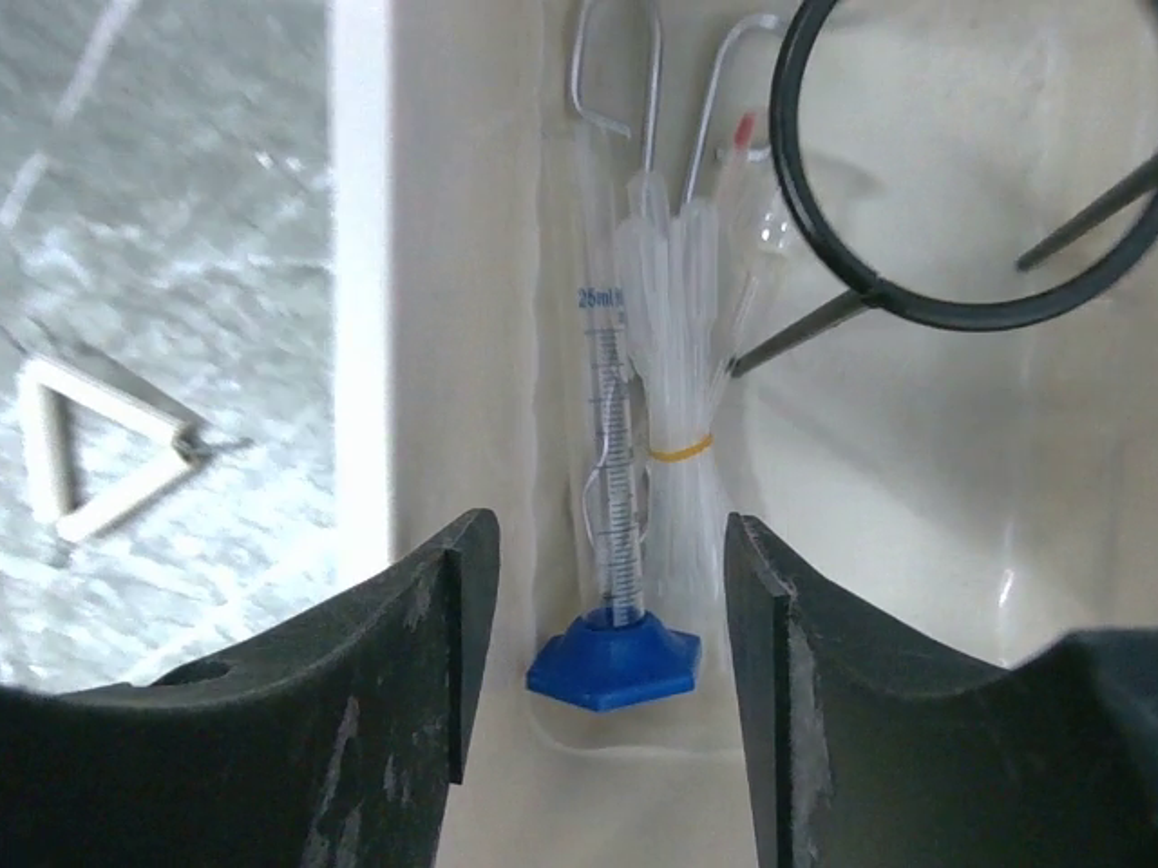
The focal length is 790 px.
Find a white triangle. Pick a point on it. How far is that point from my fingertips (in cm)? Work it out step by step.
Where the fingertips would meet: at (611, 529), depth: about 14.9 cm
White triangle: at (60, 380), depth: about 28.5 cm
Ahead = object depth - fingertip depth = 28.5 - 14.9 = 13.6 cm
Right of the fingertips: about -20.7 cm
Down from the fingertips: about -3.7 cm
Distance = sqrt(ahead^2 + right^2 + down^2) = sqrt(13.6^2 + (-20.7)^2 + (-3.7)^2) = 25.0 cm
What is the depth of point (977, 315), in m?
0.151
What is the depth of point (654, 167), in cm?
27.0
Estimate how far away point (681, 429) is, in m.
0.252
